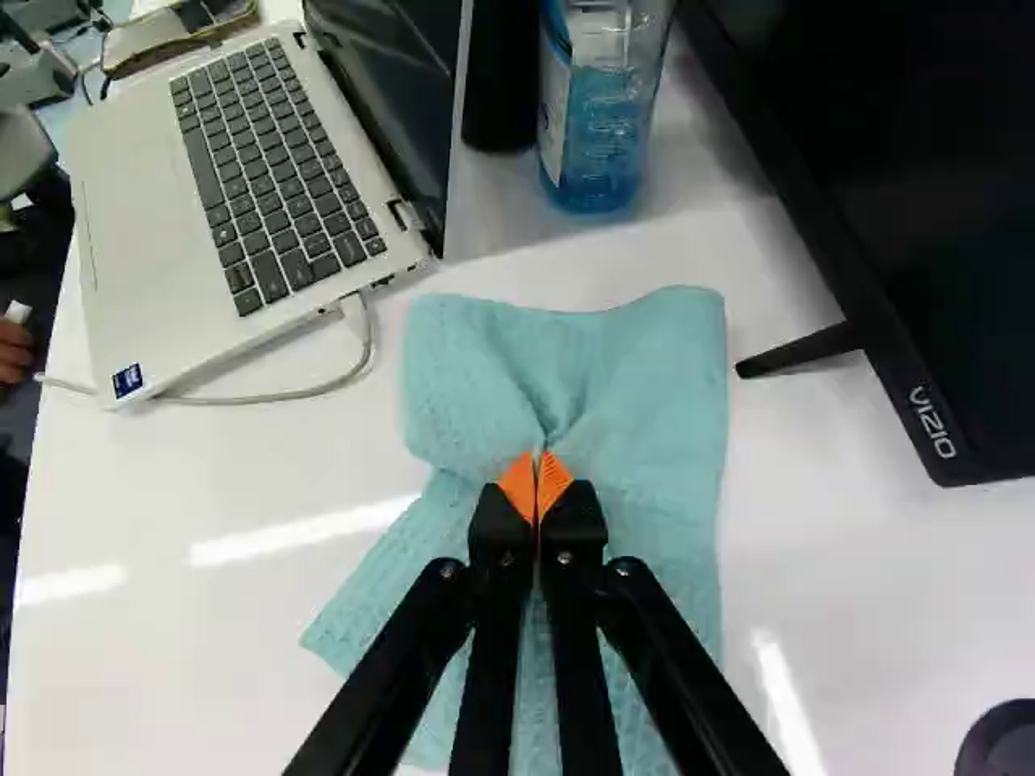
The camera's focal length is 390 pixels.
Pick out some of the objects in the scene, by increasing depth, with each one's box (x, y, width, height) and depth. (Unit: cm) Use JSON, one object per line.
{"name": "black Vizio monitor", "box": [678, 0, 357, 485], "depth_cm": 15.5}
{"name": "clear bottle with blue liquid", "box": [537, 0, 136, 213], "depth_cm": 19.6}
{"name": "white cable", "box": [34, 293, 340, 114], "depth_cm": 25.0}
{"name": "black round object", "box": [461, 0, 78, 152], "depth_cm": 25.3}
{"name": "silver laptop", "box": [66, 23, 366, 386], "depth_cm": 28.0}

